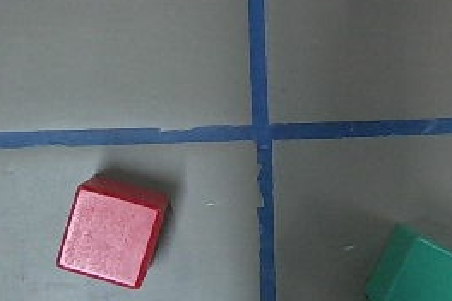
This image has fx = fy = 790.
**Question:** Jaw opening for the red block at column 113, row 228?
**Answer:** 2.0 in.

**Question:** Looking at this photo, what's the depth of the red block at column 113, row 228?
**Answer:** 17.3 in.

